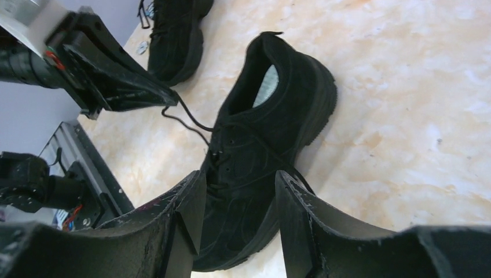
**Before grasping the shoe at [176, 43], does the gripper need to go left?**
Yes.

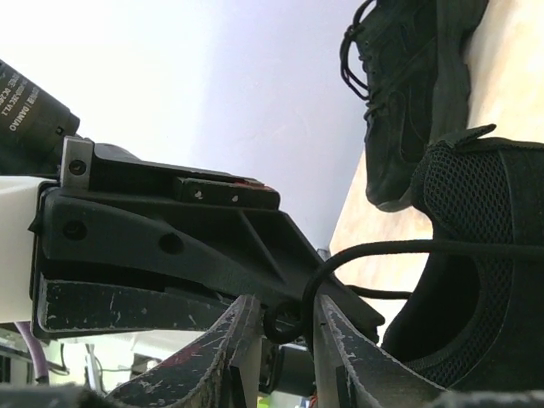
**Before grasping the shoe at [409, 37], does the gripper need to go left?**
No.

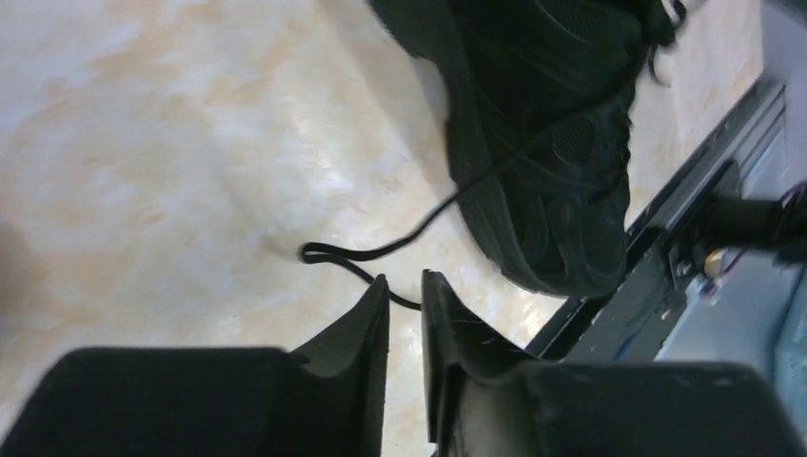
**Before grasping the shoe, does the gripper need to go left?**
No.

